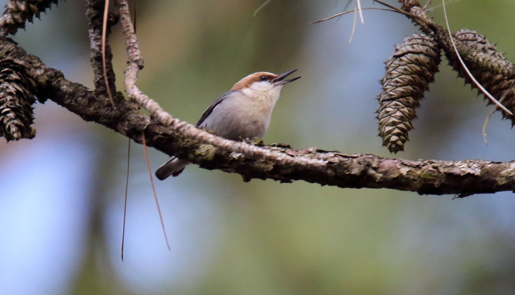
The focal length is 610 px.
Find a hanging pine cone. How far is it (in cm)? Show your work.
Location: (405, 88)
Edges: (388, 148), (423, 34)
Span in pixels = √((423 − 388)² + (148 − 34)²) = 119 px
Actual span ≈ 6.9 cm
Depth = focal length × actual span ÷ span in pixels = 610 × 6.9 ÷ 119 = 35.4 cm
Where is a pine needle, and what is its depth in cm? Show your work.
Location: (125, 202)
Edges: (121, 260), (130, 138)
Span in pixels = √((130 − 121)² + (260 − 138)²) = 122 px
Actual span ≈ 6.7 cm
Depth = focal length × actual span ÷ span in pixels = 610 × 6.7 ÷ 122 = 33.5 cm
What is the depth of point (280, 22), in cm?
44.1
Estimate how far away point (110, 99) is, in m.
0.340
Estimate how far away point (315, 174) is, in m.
0.346
